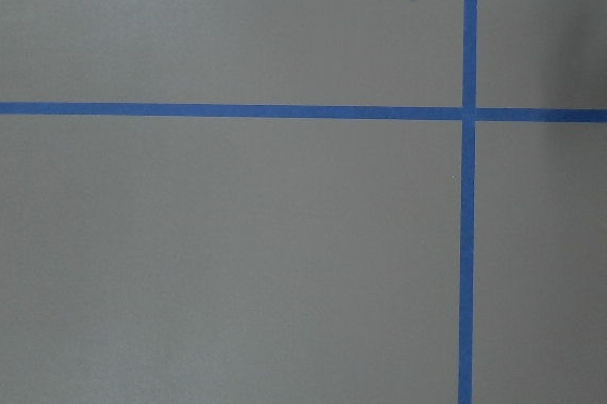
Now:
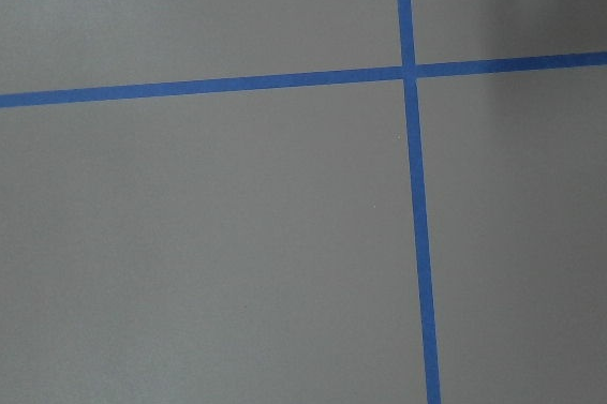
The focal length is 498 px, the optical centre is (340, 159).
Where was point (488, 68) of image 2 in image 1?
[548, 116]
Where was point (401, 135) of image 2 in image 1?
[455, 175]
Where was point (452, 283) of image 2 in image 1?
[493, 326]
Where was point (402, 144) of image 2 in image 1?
[455, 183]
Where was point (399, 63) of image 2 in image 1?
[459, 105]
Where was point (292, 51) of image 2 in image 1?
[356, 85]
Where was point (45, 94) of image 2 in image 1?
[123, 106]
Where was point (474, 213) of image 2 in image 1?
[522, 259]
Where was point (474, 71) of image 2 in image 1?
[534, 118]
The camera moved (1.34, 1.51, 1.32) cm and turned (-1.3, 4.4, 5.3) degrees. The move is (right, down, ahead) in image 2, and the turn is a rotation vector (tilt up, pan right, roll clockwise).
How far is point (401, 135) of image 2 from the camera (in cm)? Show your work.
In image 1: (455, 175)
Lens distortion: small
Without the rotation = (455, 175) rotated by (1.3, -4.4, -5.3) degrees = (416, 155)
Shift in y = 155 − 135 = 20 px
Pixels from centre = 155 − 159 = -4 px
Depth = (focal length × move down − pixels from centre × move ahead) / shift = (498 × 1.51 − (-4) × 1.32) / 20 = (751.98 − (-5.28)) / 20 = 757.26 / 20 = 37.9 cm
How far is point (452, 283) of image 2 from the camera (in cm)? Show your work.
In image 1: (493, 326)
Lens distortion: small
Without the rotation = (493, 326) rotated by (1.3, -4.4, -5.3) degrees = (465, 298)
Shift in y = 298 − 283 = 15 px
Pixels from centre = 298 − 159 = 139 px
Depth = (focal length × move down − pixels from centre × move ahead) / shift = (498 × 1.51 − 139 × 1.32) / 15 = (751.98 − 183.48) / 15 = 568.5 / 15 = 37.9 cm
